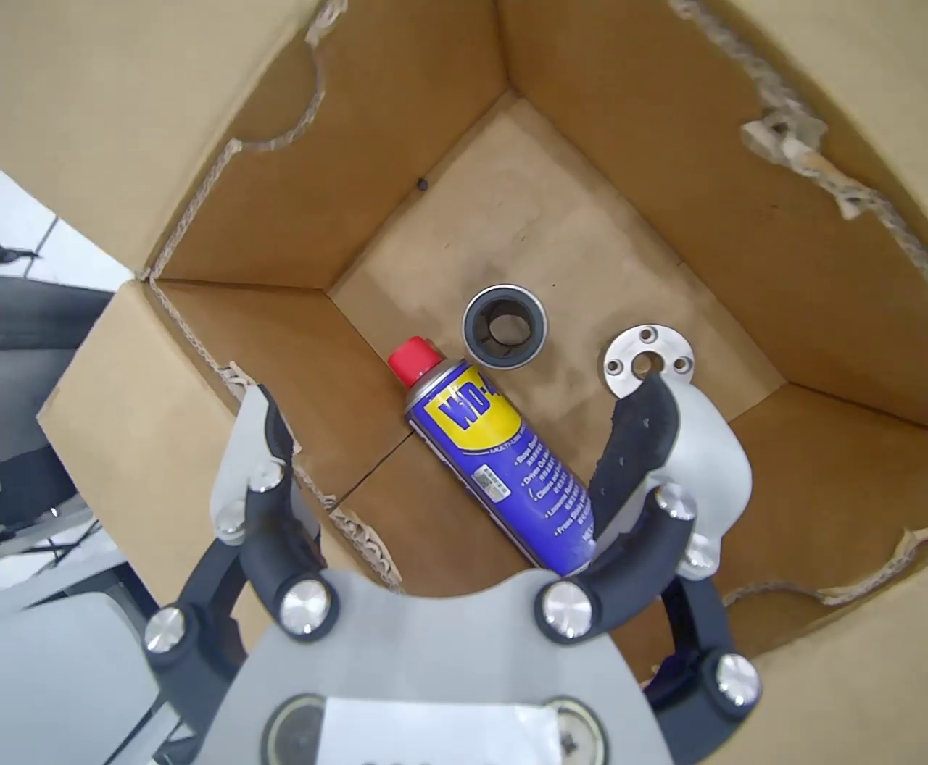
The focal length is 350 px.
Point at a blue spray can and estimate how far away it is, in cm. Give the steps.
Position in the image: (500, 463)
Opposite edges: (462, 482), (528, 424)
Size in pixels = √((528 − 462)² + (482 − 424)²) = 88 px
Real size ≈ 6.1 cm
Depth = focal length × real size ÷ size in pixels = 350 × 6.1 ÷ 88 = 24.3 cm
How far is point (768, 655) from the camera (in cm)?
11.8
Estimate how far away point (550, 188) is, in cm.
24.9
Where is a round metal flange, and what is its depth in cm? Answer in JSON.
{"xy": [649, 362], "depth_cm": 24.0}
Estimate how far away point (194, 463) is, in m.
0.162
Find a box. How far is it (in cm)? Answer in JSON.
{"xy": [616, 109], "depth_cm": 16.5}
